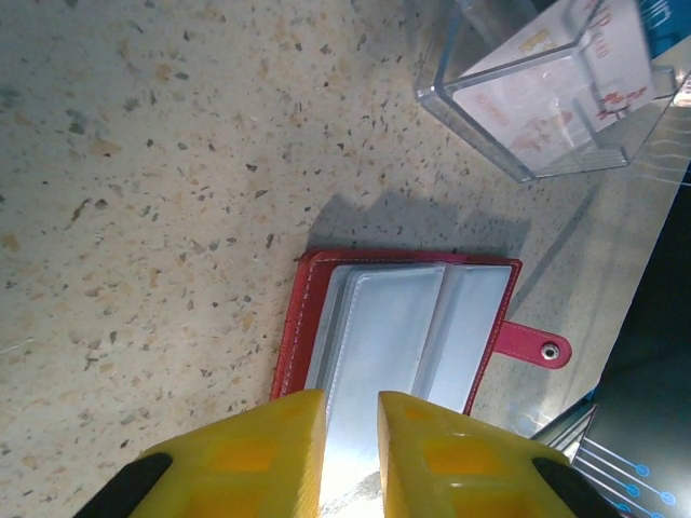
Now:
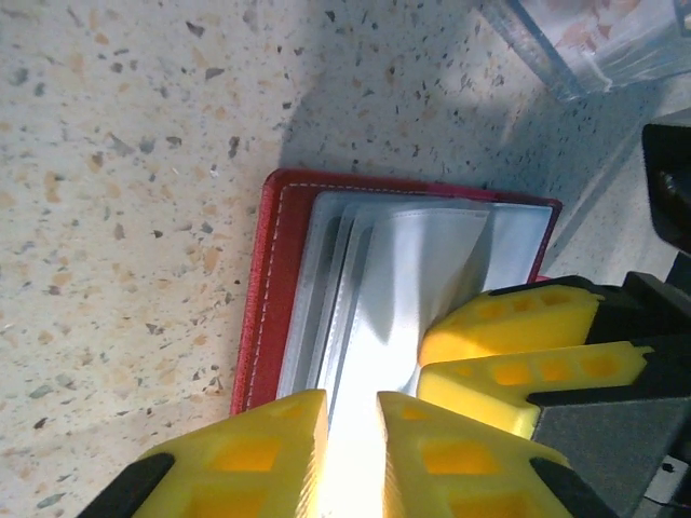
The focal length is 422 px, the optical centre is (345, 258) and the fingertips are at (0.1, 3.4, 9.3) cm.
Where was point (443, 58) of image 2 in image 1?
[421, 162]
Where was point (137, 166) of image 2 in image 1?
[206, 260]
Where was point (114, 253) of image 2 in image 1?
[186, 319]
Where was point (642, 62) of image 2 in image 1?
[577, 156]
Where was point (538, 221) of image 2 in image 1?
[501, 278]
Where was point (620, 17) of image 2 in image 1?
[555, 130]
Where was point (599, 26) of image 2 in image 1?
[541, 135]
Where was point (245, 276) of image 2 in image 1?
[272, 331]
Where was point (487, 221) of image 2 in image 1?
[456, 281]
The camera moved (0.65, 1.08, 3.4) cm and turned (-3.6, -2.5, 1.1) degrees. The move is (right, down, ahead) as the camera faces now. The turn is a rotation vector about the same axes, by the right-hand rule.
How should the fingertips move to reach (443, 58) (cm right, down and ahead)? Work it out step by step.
Match in image 1: (421, 162)
Lens distortion: small
Corrected for the turn = (421, 162) rotated by (3.6, 2.5, -1.1) degrees = (439, 131)
Shift in y = 131 - 58 = 73 px
Pixels from centre = 131 - 258 = -127 px
Depth = (focal length · move down - pixels from centre · move ahead) / shift = (422 · 1.08 - (-127) · 3.4) / 73 = (455.76 - (-431.8)) / 73 = 887.56 / 73 = 12.2 cm
Right of the camera = (x - centre x) · depth / focal length = (443 - 345) · 12.2 / 422 = 2.8 cm
Down from the camera = (y - centre y) · depth / focal length = (58 - 258) · 12.2 / 422 = -5.8 cm
From the fingertips = (right, down, depth) - fingertips = (2.8, -5.8, 12.2) - (0.1, 3.4, 9.3) = (2.7, -9.2, 2.9) cm
If I closed now, would that point be between the fingertips? no
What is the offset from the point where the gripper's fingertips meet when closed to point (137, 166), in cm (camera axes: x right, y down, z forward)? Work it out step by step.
Match in image 1: (206, 260)
Lens distortion: small
Corrected for the turn = (206, 260) rotated by (3.6, 2.5, -1.1) degrees = (226, 236)
Shift in x = 226 - 137 = 89 px
Pixels from centre = 226 - 345 = -119 px
Depth = (focal length · move right - pixels from centre · move ahead) / shift = (422 · 0.65 - (-119) · 3.4) / 89 = (274.3 - (-404.6)) / 89 = 678.9 / 89 = 7.6 cm
Right of the camera = (x - centre x) · depth / focal length = (137 - 345) · 7.6 / 422 = -3.7 cm
Down from the camera = (y - centre y) · depth / focal length = (166 - 258) · 7.6 / 422 = -1.7 cm
From the fingertips = (right, down, depth) - fingertips = (-3.7, -1.7, 7.6) - (0.1, 3.4, 9.3) = (-3.8, -5.1, -1.7) cm
If I closed now, would that point be between the fingertips? no
